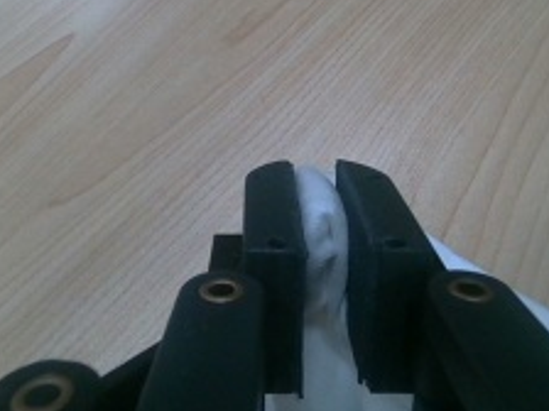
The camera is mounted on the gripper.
Prompt: white cloth visible? Yes or no?
Response: yes

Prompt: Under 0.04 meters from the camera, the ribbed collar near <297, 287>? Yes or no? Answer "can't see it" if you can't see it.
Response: can't see it

Prompt: the surface at <432, 152> vs the surface at <354, 196>, which is further away
Use a full sentence.
Response: Of the surface at <432, 152> and the surface at <354, 196>, the one farther from the camera is the surface at <432, 152>.

Prompt: Is the surface at <30, 309> further back in the scene than the surface at <415, 333>? Yes or no?
Response: yes

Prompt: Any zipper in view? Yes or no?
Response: no

